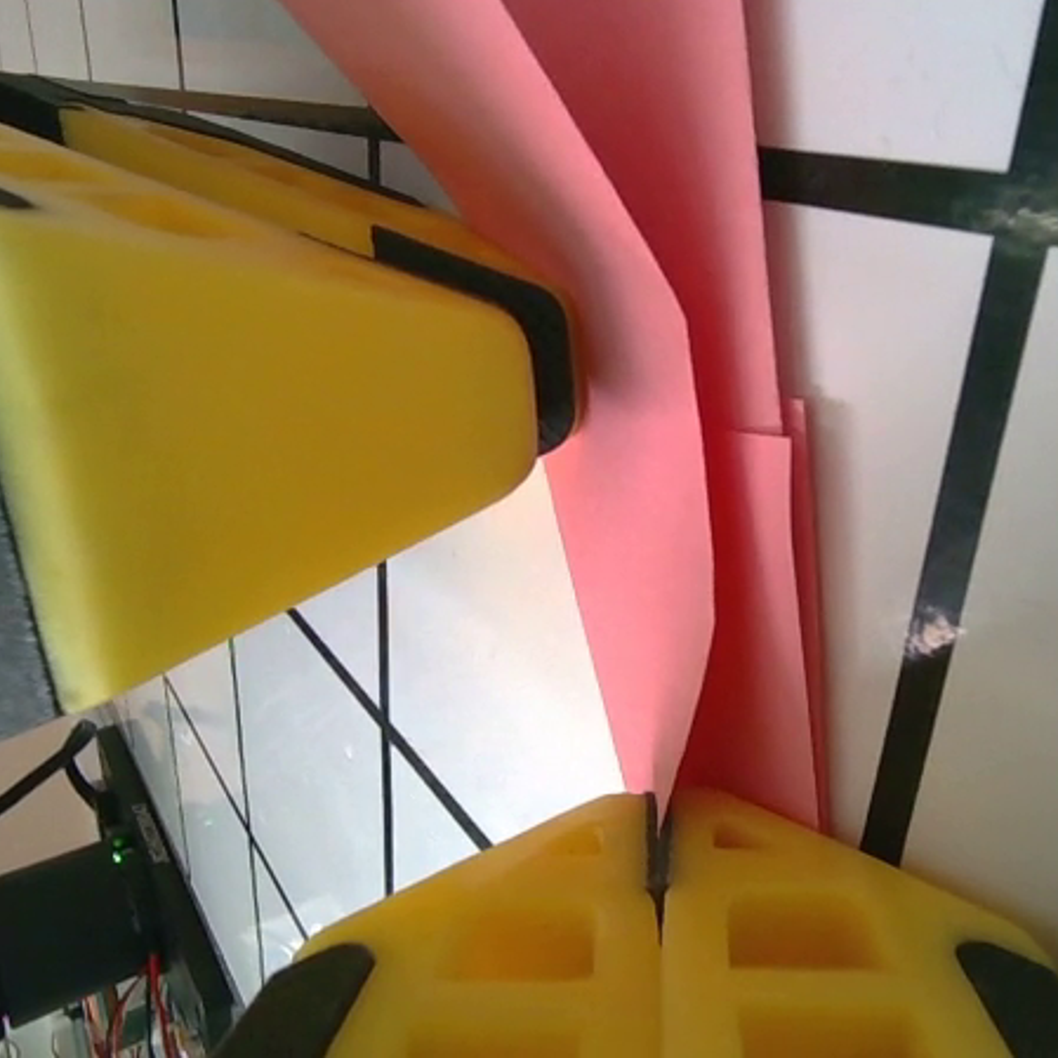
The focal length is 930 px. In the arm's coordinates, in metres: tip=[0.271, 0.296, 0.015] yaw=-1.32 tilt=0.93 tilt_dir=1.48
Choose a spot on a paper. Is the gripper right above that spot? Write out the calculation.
Paper: at (559, 67)
Going straight down, the gripper lands at: (706, 825)
Error right in the image ≈ -0.004 m
Error up in the image ≈ 0.073 m
Image right, in the arm's axes = (cos(yaw), sin(yaw)) = (cos(-1.32), sin(-1.32)) = (0.248, -0.969)
Image up, in the arm's axes = (-sin(yaw), cos(yaw)) = (0.969, 0.248)
Move = error right × image right + error up × image up = -0.004 × (0.248, -0.969) + 0.073 × (0.969, 0.248) = (0.070, 0.022) m
New position = tip + move = (0.271, 0.296) + (0.070, 0.022) = (0.341, 0.318) m
Length of the move = √(0.070² + 0.022²) = 0.073 m
Lined up (within 0.02 m)? 0.073 ≥ 0.02, so no
